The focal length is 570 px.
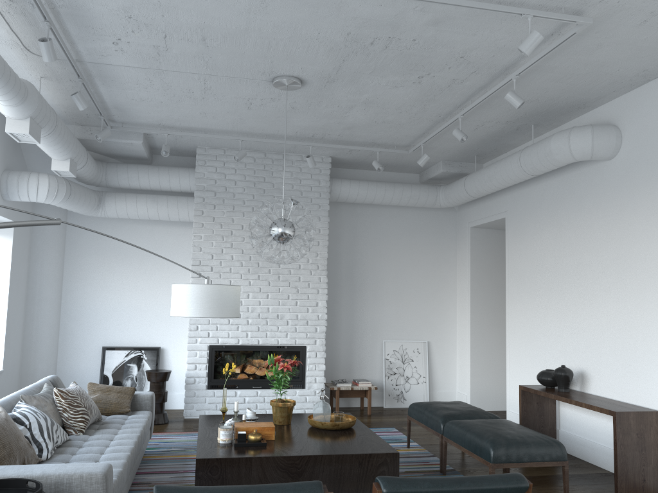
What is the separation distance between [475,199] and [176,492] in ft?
20.6

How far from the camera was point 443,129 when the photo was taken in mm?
5759

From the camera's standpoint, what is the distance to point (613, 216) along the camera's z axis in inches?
196

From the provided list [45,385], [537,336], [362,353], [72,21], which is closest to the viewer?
[72,21]

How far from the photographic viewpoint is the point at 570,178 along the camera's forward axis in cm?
559

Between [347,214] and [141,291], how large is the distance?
2.87m

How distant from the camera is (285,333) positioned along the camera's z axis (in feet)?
22.6

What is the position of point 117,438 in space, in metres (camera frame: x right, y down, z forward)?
(-1.47, 1.33, 3.97)

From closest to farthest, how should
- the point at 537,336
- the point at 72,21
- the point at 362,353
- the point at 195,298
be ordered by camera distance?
the point at 195,298, the point at 72,21, the point at 537,336, the point at 362,353

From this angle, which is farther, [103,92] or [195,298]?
[103,92]

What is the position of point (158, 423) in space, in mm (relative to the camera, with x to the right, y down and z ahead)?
(-1856, 1933, 6200)

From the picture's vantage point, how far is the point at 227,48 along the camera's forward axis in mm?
4207

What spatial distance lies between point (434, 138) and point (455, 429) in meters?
3.26

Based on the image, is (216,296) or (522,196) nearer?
(216,296)

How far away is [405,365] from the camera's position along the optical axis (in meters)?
7.73

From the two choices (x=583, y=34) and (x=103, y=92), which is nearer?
(x=583, y=34)

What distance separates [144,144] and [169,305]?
2045mm

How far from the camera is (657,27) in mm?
3733

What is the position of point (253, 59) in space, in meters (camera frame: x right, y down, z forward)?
(-0.58, -1.44, 4.38)

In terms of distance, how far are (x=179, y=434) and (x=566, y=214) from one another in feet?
14.6

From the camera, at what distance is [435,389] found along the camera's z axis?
7.84 meters

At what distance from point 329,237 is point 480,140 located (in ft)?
7.90

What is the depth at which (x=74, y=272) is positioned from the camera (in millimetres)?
7025
